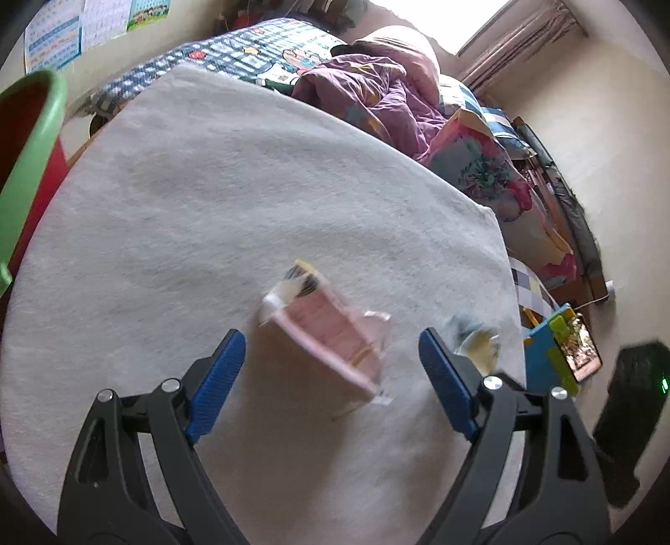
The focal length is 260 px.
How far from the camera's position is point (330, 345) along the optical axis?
117mm

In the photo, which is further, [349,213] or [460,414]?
[349,213]

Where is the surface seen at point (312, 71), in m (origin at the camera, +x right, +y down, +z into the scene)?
(-0.067, -0.601, 0.649)

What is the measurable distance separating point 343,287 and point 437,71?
5.612 feet

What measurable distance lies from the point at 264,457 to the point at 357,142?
292 millimetres

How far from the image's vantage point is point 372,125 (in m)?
0.745

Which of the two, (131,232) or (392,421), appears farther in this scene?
(392,421)

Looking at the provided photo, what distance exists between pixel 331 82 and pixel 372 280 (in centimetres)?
72.3

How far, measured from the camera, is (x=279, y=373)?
0.137 metres

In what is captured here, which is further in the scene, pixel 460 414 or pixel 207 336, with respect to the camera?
pixel 207 336

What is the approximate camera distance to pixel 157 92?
0.538 feet

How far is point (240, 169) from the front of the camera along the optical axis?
0.179 m

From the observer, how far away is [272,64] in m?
0.886

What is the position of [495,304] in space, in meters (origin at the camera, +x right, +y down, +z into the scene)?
(0.209, 0.054, 0.284)

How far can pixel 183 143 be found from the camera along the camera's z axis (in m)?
0.162

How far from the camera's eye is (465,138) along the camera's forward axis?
60.9cm

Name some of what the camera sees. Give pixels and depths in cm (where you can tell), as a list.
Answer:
- white cloth (209, 188): 16.0 cm
- purple quilt (377, 97): 82.8 cm
- pink snack wrapper (324, 335): 11.7 cm
- phone (582, 350)

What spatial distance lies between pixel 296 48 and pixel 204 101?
4.474ft
